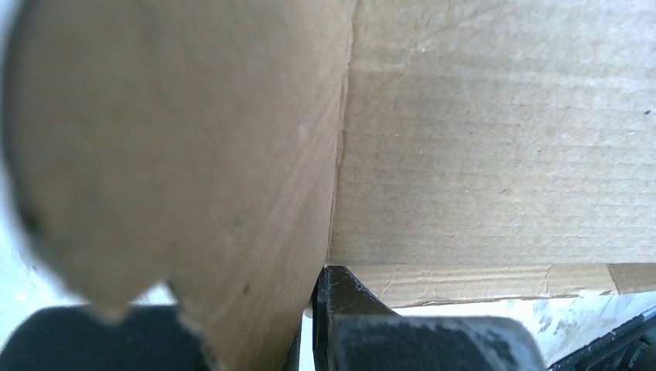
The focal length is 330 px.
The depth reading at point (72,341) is 3.1 cm.
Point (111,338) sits 3.1 cm from the camera.
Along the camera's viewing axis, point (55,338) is 3.1 cm out.
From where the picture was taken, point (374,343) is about 3.1 cm away.
